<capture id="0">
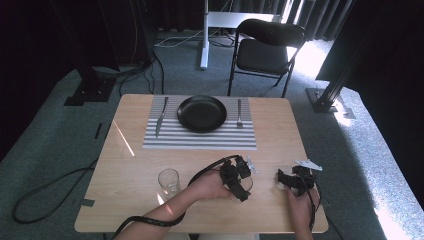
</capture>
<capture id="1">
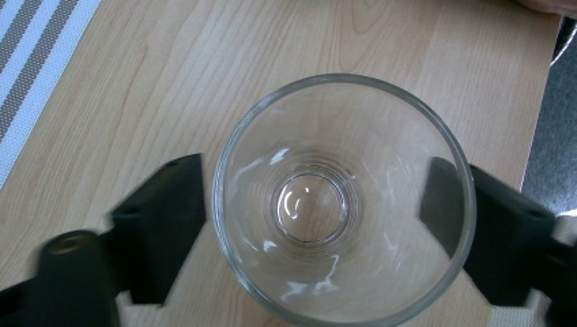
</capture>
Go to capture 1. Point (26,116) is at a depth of 7.4 inches.
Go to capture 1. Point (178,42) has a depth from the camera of 7.7 inches.
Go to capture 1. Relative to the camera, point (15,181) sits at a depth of 7.1 inches.
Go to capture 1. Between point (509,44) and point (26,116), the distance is 12.6 inches.
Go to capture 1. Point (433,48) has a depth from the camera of 7.7 inches.
